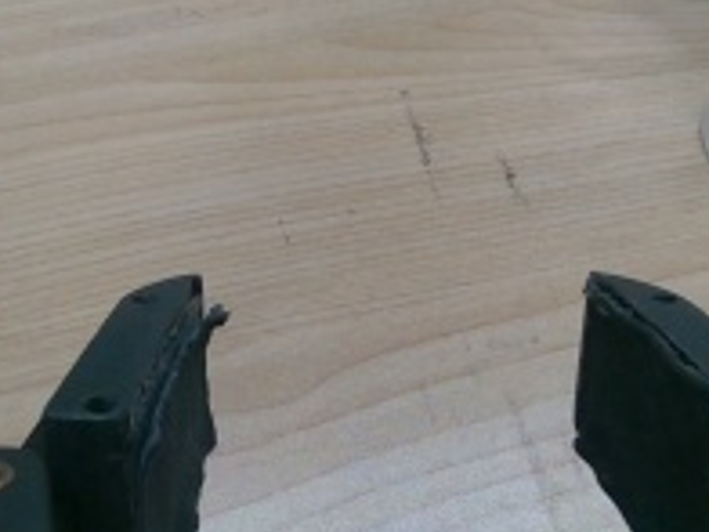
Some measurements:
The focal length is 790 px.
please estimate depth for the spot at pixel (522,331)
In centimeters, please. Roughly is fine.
19 cm
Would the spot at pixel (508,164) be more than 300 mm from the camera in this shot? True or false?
false
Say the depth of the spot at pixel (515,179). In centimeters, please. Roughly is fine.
22 cm
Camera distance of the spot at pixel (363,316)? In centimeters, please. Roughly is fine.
20 cm
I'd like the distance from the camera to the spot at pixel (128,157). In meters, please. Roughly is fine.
0.22 m
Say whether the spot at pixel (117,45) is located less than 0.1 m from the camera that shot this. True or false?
false
